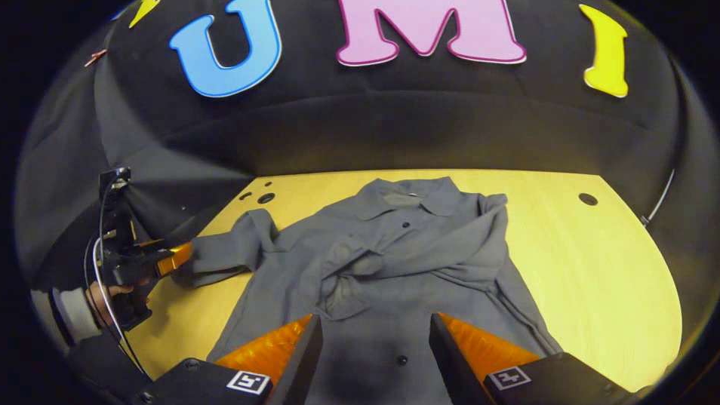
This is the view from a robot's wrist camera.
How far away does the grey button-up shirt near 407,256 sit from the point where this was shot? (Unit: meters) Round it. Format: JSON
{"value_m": 0.35}
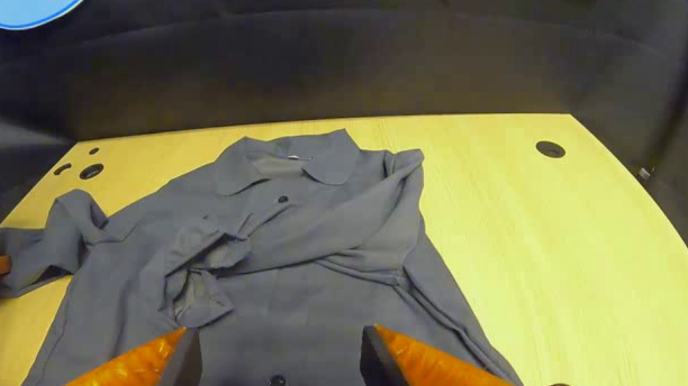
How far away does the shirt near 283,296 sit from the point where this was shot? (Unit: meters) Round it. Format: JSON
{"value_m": 0.36}
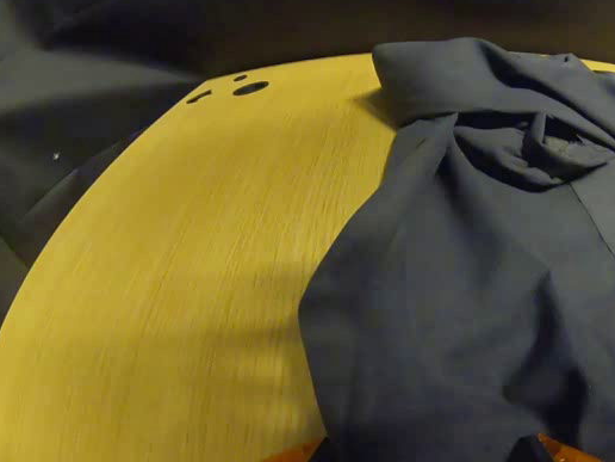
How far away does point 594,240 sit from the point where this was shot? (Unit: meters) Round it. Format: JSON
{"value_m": 0.17}
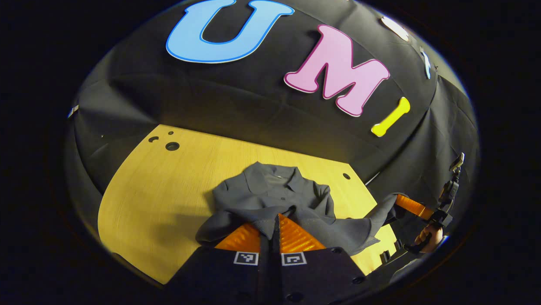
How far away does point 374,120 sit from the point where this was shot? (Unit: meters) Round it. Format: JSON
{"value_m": 0.50}
